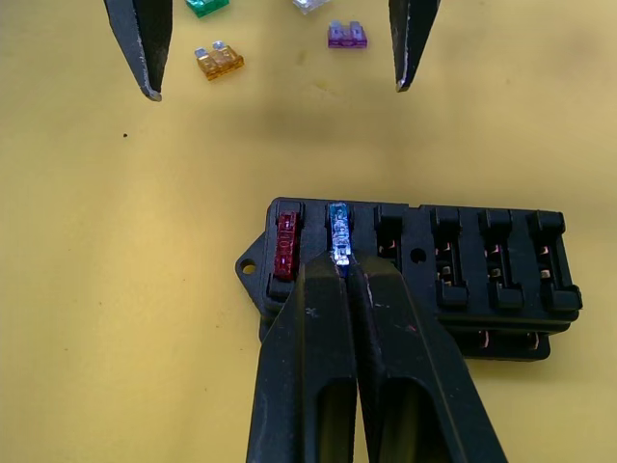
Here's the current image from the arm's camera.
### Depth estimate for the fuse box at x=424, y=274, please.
11.3 cm

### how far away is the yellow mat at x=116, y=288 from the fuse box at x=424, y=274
9.9 cm

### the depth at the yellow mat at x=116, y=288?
12.4 cm

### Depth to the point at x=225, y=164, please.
14.6 cm

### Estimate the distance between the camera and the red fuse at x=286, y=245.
11.0 cm

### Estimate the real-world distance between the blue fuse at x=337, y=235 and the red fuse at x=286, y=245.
1.5 cm

